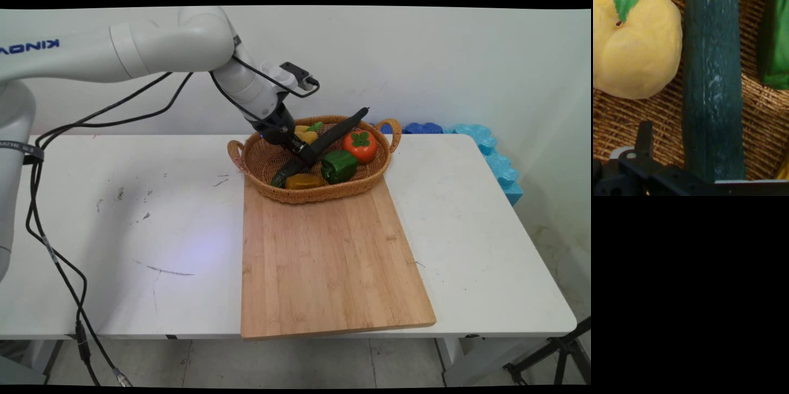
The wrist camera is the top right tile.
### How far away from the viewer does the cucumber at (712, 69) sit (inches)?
7.8

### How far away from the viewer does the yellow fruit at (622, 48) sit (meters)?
0.192

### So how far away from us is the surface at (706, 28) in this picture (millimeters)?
198

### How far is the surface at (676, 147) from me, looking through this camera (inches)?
10.1

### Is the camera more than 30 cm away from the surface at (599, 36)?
No

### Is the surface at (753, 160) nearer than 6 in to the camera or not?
No

